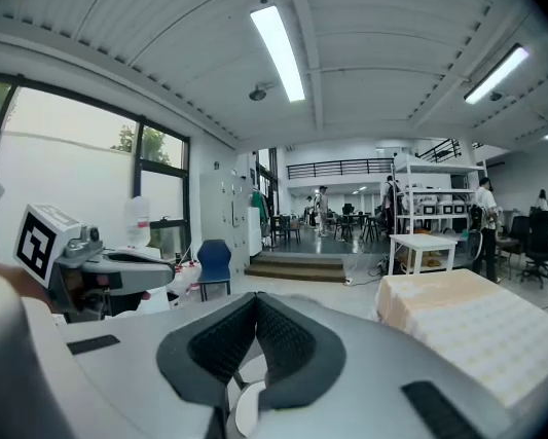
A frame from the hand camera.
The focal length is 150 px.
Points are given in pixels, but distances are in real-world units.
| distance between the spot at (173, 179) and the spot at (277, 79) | 2.0 meters |
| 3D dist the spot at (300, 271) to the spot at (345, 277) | 0.8 meters |
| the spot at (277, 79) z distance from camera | 1.6 meters |
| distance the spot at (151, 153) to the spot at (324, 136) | 3.0 meters |
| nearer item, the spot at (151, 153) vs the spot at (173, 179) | the spot at (151, 153) |
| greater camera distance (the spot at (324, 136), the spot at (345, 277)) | the spot at (324, 136) |
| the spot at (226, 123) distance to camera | 2.5 meters |
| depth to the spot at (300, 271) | 2.6 meters |
